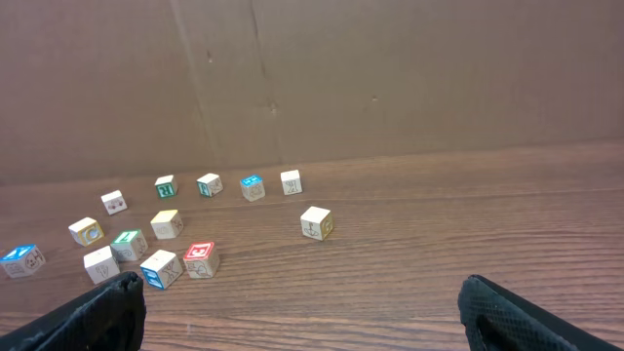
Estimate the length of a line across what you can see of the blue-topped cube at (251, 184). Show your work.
Actual size ≈ 3.9 cm
Opposite edges: (249, 177), (256, 199)
Size in the image = √((256 - 249)² + (199 - 177)²) = 23 px
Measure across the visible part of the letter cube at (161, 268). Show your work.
Actual size ≈ 4.0 cm
Opposite edges: (151, 256), (172, 281)
Size in the image = √((172 - 151)² + (281 - 256)²) = 33 px
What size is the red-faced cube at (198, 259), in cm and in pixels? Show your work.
Actual size ≈ 3.9 cm
Opposite edges: (184, 261), (218, 258)
Size in the image = √((218 - 184)² + (261 - 258)²) = 34 px
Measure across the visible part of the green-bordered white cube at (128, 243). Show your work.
Actual size ≈ 4.3 cm
Opposite edges: (122, 231), (136, 259)
Size in the image = √((136 - 122)² + (259 - 231)²) = 31 px
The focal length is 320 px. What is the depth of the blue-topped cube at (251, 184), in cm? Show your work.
Distance from the camera = focal length · actual size / size in the image = 320 · 3.9 / 23 = 54.3 cm
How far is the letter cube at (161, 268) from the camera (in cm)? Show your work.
Distance from the camera = focal length · actual size / size in the image = 320 · 4.0 / 33 = 38.8 cm
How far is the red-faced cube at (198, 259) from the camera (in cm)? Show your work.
Distance from the camera = focal length · actual size / size in the image = 320 · 3.9 / 34 = 36.7 cm
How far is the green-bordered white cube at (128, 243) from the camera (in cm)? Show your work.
Distance from the camera = focal length · actual size / size in the image = 320 · 4.3 / 31 = 44.4 cm
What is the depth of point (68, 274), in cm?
42.1
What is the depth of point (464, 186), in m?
0.472
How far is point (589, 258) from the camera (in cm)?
31.4
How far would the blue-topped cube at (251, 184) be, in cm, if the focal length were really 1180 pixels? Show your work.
Distance from the camera = focal length · actual size / size in the image = 1180 · 3.9 / 23 = 200.1 cm
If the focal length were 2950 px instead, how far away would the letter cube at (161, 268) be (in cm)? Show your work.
Distance from the camera = focal length · actual size / size in the image = 2950 · 4.0 / 33 = 357.6 cm
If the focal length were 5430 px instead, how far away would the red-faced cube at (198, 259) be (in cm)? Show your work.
Distance from the camera = focal length · actual size / size in the image = 5430 · 3.9 / 34 = 622.9 cm
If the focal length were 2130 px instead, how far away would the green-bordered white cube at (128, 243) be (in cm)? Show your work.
Distance from the camera = focal length · actual size / size in the image = 2130 · 4.3 / 31 = 295.5 cm
